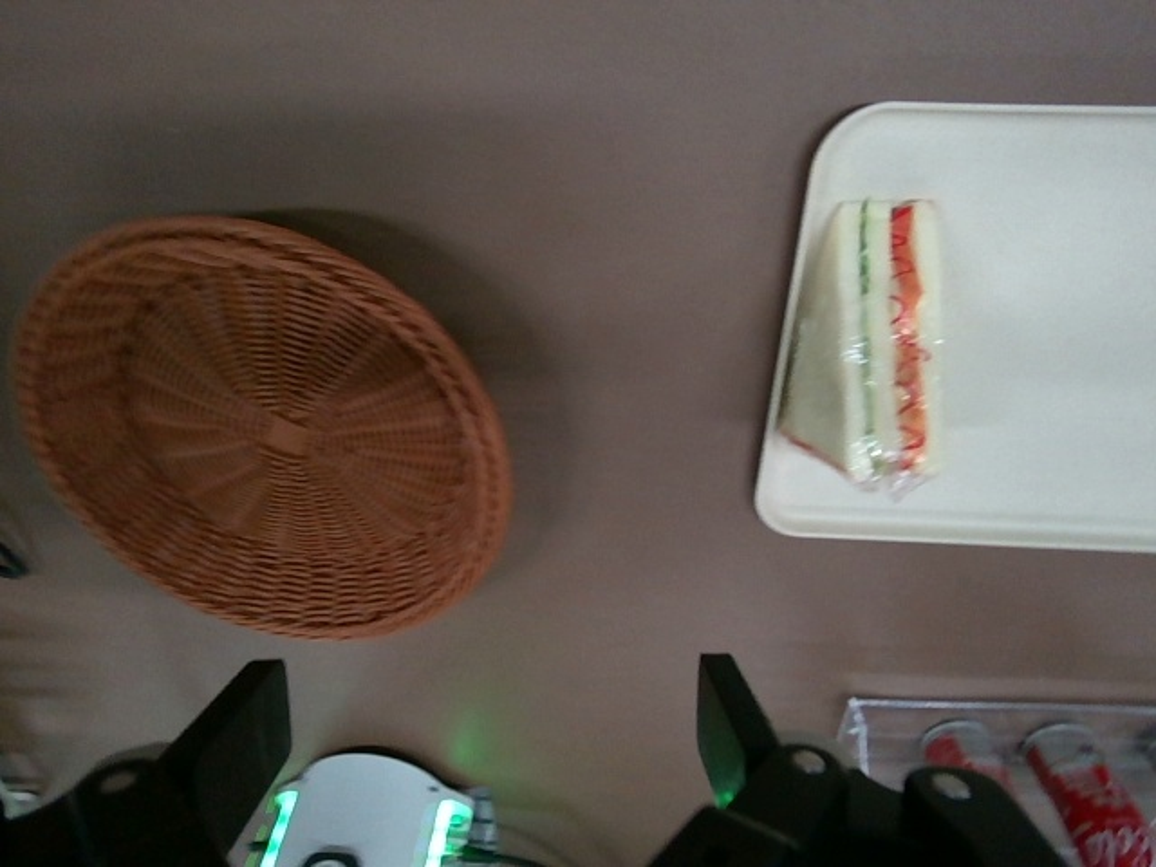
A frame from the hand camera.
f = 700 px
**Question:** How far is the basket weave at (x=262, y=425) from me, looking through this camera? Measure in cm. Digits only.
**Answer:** 44.3

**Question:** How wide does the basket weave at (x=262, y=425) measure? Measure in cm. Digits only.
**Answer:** 28.3

